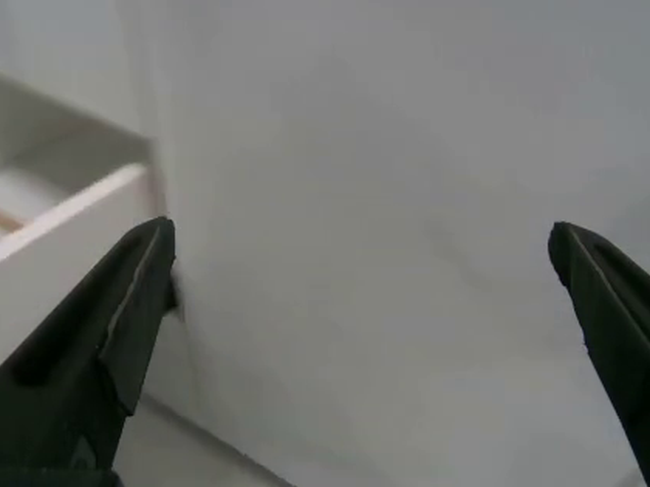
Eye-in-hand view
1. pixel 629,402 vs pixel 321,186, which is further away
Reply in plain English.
Between pixel 321,186 and pixel 629,402, the one that lies farther from the camera is pixel 321,186.
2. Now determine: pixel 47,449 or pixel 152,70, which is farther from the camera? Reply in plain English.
As for pixel 47,449 and pixel 152,70, the farther away is pixel 152,70.
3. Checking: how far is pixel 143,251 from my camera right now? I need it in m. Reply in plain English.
From the lens, pixel 143,251 is about 0.105 meters away.
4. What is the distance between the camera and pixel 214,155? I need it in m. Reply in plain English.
The scene depth at pixel 214,155 is 0.355 meters.
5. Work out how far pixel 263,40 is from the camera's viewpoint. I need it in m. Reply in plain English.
The camera sees pixel 263,40 at a depth of 0.280 meters.
